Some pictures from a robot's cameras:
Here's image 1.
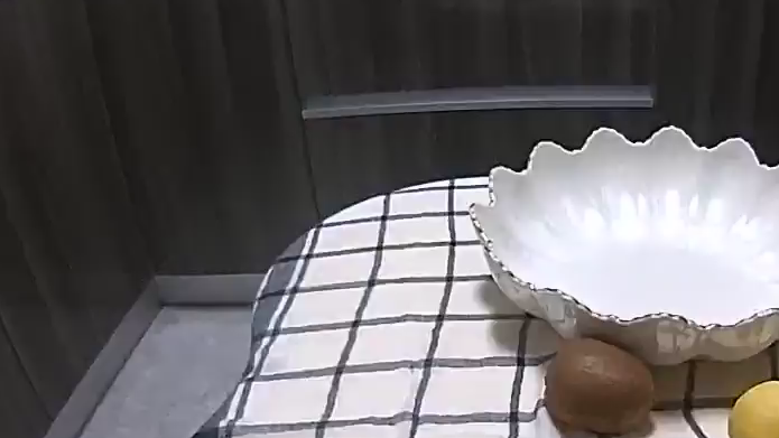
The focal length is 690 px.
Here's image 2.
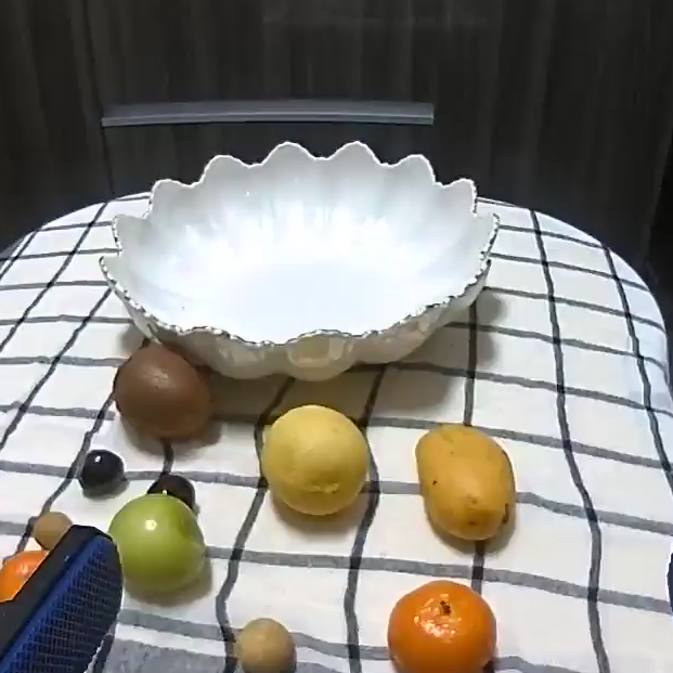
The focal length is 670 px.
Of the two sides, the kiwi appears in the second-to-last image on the right.
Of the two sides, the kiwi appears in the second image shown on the left.
